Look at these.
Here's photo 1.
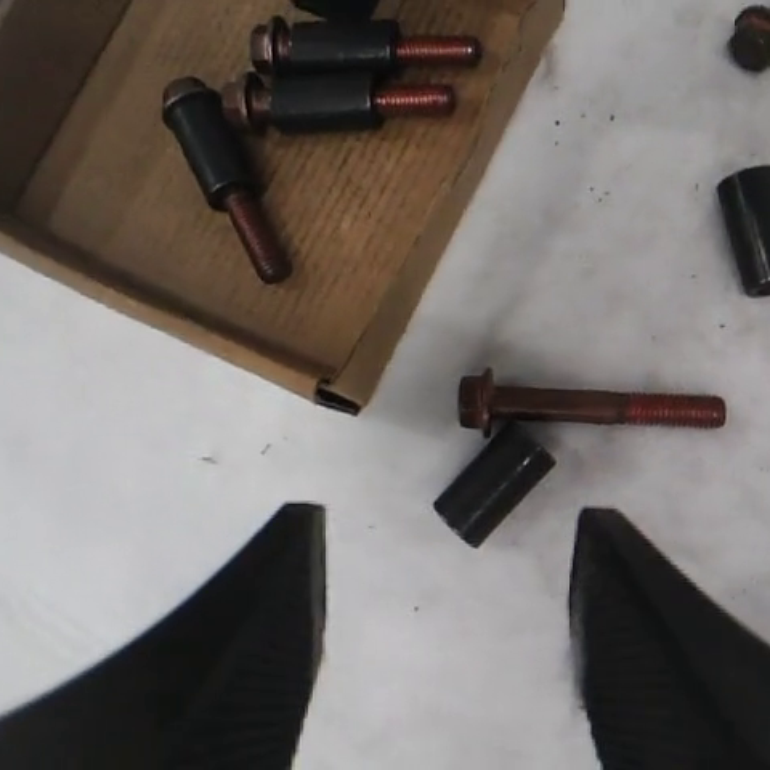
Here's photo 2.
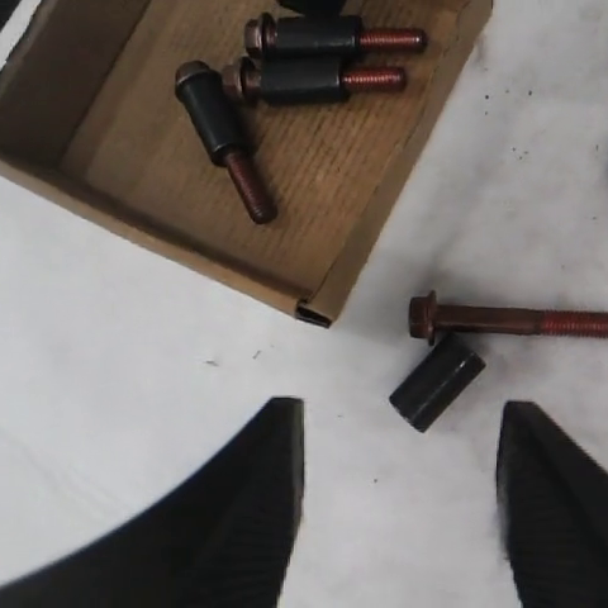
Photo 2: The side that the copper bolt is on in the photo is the right.
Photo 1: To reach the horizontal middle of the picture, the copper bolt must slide left.
